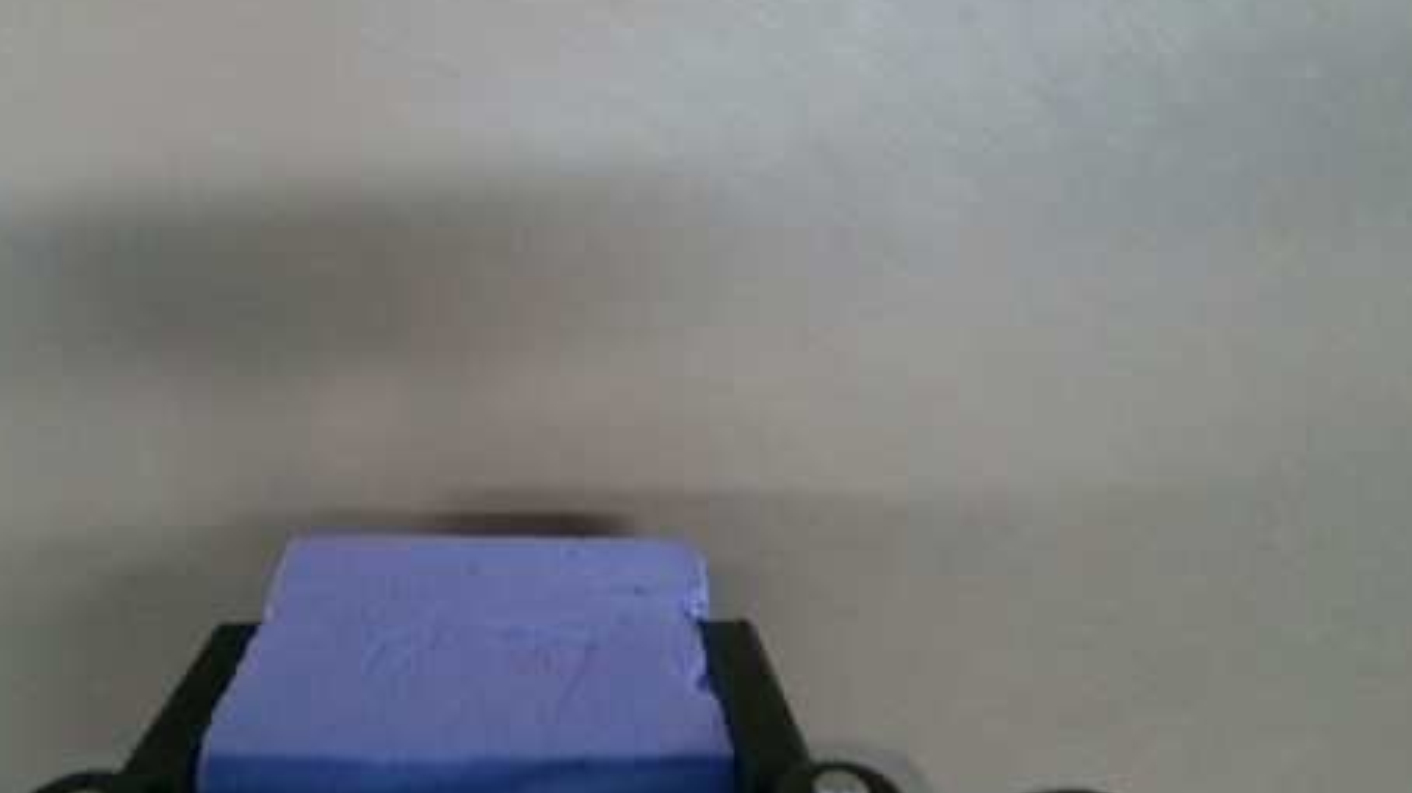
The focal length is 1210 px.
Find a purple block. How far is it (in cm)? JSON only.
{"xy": [468, 754], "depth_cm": 12.1}
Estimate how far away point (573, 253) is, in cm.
19.5
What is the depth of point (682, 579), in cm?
16.1
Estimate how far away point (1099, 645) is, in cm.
19.8
